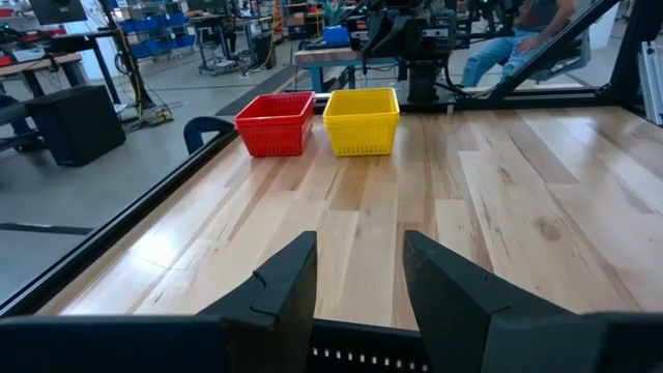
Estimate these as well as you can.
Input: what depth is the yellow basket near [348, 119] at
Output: Depth: 502 millimetres.
